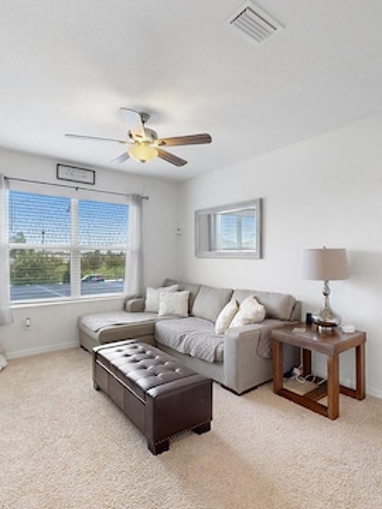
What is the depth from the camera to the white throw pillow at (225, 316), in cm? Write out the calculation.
Edges: (235, 299), (216, 334)
Actual span parallel to the image plane ≈ 42.6 cm
Apparent span = √((235 − 216)² + (334 − 299)²) = 40 px
Focal length ≈ 320 px
Distance = focal length × actual span / apparent span = 320 × 42.6 / 40 = 340.8 cm
